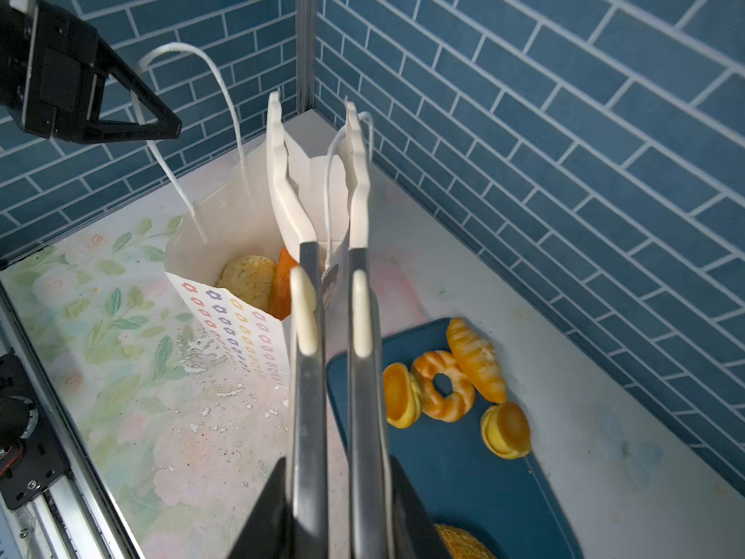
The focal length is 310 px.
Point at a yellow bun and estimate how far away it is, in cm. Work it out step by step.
Position in the image: (248, 274)
Endpoints: (226, 264), (271, 287)
Size in pixels = sqrt((271 - 226)**2 + (287 - 264)**2) = 51 px
True size ~ 6.0 cm
Distance = focal length * true size / size in pixels = 310 * 6.0 / 51 = 36.5 cm
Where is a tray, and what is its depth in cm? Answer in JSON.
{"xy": [491, 495], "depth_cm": 46.5}
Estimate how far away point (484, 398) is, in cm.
48.7
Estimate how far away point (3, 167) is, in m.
0.497
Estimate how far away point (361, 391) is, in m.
0.073
